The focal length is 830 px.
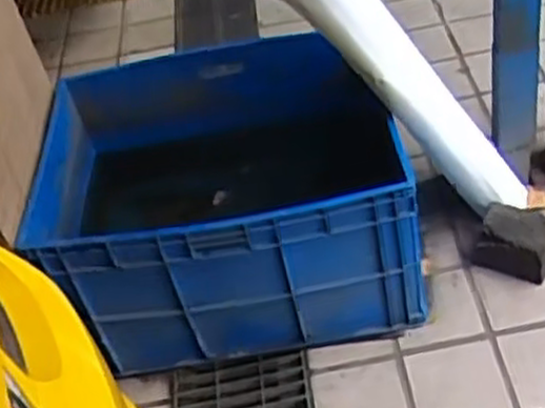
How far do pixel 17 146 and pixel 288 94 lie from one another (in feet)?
2.106

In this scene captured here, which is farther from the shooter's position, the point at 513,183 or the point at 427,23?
the point at 427,23

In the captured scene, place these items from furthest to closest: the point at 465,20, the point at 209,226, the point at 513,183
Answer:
1. the point at 465,20
2. the point at 513,183
3. the point at 209,226

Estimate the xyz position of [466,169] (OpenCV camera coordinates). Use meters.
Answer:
(0.508, -0.088, 2.129)

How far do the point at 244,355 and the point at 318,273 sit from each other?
327 mm

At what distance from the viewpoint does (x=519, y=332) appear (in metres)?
1.874

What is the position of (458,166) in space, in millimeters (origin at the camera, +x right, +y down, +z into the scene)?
(488, -97, 2139)

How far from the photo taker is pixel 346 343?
1.965 m

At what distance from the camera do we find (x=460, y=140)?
2.109m

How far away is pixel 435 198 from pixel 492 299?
36.4 cm

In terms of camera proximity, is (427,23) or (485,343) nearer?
(485,343)

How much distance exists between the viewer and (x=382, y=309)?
75.06 inches

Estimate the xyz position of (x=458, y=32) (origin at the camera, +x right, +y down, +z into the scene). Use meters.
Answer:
(0.627, -0.581, 2.725)

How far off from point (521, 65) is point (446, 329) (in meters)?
0.656

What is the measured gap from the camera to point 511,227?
192.7 centimetres

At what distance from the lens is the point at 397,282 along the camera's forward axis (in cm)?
185.6

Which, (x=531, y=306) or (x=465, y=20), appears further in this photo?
(x=465, y=20)

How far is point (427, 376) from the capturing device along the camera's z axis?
6.082ft

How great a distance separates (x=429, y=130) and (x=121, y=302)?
85.8 cm

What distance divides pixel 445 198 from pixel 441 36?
2.470 feet

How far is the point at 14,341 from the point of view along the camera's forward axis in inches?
42.80

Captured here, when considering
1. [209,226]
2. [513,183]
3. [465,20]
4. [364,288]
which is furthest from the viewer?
[465,20]

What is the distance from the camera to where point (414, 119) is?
2.040 m
